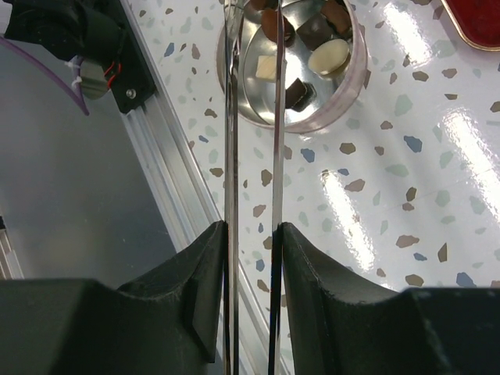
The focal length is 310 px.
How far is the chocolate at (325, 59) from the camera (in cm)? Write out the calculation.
True size ≈ 3.7 cm
Edges: (314, 71), (344, 41)
Apparent size = √((344 − 314)² + (71 − 41)²) = 42 px
Distance from the camera = focal length × true size ÷ apparent size = 310 × 3.7 ÷ 42 = 27.3 cm
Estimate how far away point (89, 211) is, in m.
0.51
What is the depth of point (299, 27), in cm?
30.2
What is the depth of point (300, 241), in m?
0.12
